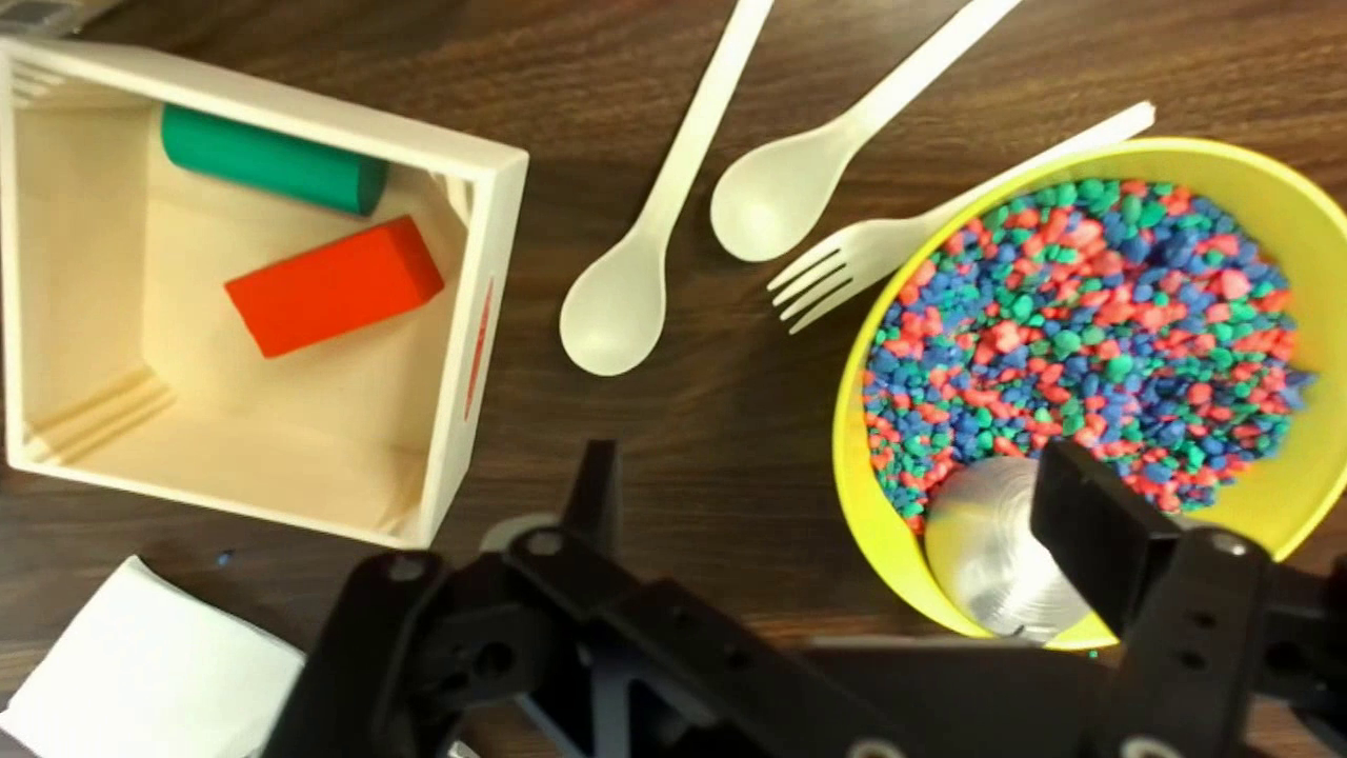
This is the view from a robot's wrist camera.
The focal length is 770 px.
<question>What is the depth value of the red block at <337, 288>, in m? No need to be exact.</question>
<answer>0.26 metres.</answer>
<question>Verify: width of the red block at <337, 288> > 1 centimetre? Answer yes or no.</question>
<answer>Yes.</answer>
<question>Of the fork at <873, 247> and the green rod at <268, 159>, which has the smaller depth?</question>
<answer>The green rod.</answer>
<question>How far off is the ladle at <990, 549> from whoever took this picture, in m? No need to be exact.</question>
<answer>0.27 metres.</answer>
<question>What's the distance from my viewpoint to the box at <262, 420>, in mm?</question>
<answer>309 millimetres.</answer>
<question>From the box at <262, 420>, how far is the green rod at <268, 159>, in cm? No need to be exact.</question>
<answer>11 centimetres.</answer>
